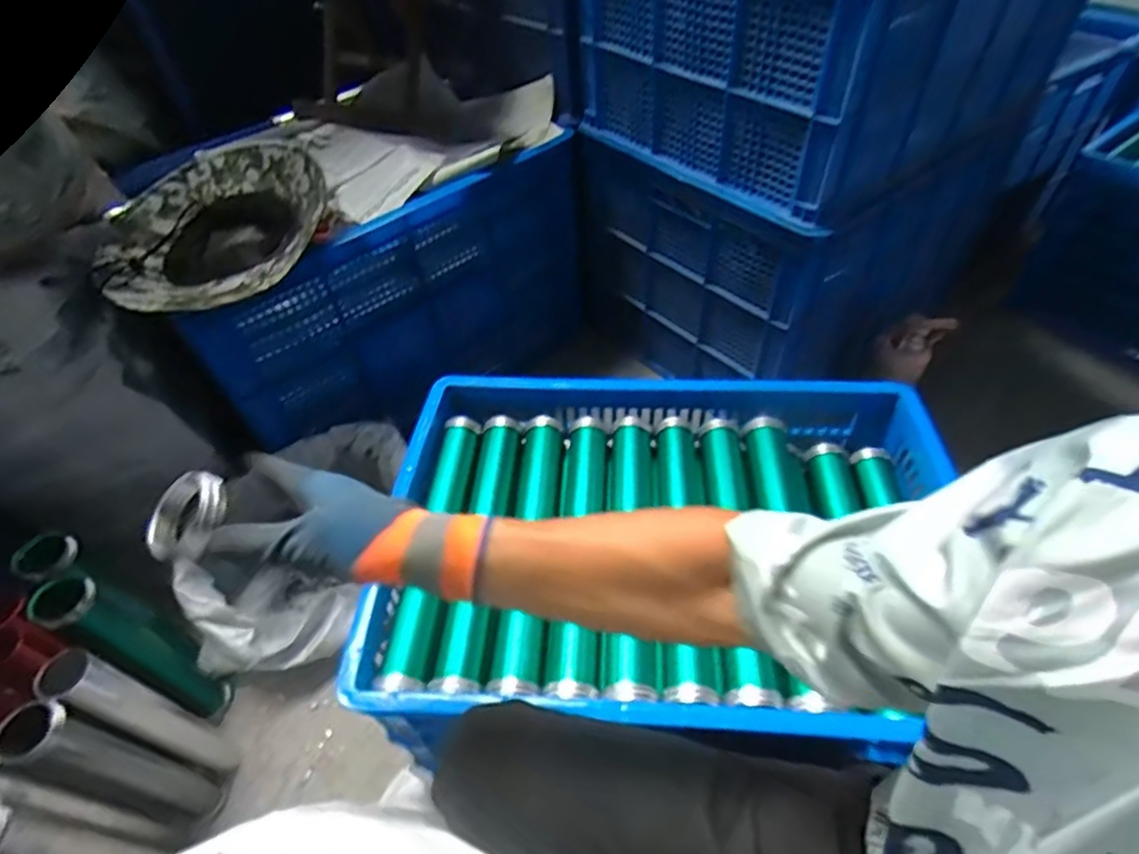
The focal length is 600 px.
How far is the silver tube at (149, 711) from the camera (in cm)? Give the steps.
Edges: (42, 667), (241, 754)
True size ≈ 27.4 cm
Size in the image = sqrt((241 - 42)^2 + (754 - 667)^2) = 217 px
Depth = focal length * true size / size in the image = 600 * 27.4 / 217 = 75.8 cm
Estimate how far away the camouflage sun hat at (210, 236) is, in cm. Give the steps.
Edges: (108, 299), (317, 161)
True size ≈ 36.8 cm
Size in the image = sqrt((317 - 108)^2 + (299 - 161)^2) = 250 px
Depth = focal length * true size / size in the image = 600 * 36.8 / 250 = 88.3 cm
